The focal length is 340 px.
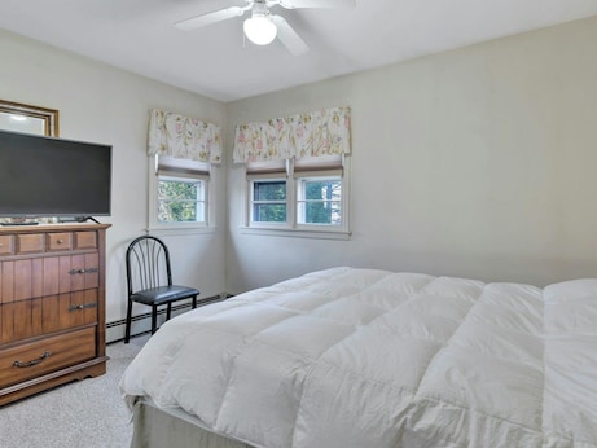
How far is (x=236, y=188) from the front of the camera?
169 inches

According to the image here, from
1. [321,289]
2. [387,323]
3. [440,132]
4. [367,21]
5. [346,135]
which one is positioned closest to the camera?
[387,323]

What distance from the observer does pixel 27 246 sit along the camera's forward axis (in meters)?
2.49

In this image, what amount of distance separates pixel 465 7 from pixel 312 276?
6.64 feet

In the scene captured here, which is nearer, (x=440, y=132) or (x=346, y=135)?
(x=440, y=132)

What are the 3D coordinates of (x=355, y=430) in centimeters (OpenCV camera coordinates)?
(17, 58, 98)

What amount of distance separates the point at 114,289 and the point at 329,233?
2.06 meters

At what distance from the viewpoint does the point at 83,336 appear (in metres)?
2.76

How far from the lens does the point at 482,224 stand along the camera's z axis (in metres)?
2.56

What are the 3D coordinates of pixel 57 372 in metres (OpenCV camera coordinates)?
(-1.60, 0.99, 2.62)

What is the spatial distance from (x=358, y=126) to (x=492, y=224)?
59.5 inches

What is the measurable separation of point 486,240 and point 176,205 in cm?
318

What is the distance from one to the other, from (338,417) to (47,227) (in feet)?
7.86

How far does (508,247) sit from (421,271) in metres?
0.72

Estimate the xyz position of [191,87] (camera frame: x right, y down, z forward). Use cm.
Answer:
(-113, -149, 384)

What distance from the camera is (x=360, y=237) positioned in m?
3.26

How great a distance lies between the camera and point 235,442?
4.30 ft

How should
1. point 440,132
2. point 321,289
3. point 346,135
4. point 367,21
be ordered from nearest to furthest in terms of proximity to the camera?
point 321,289, point 367,21, point 440,132, point 346,135

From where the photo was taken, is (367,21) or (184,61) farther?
(184,61)

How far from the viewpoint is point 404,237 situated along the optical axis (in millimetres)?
2976

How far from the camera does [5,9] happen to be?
249 centimetres

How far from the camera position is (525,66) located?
7.58 ft
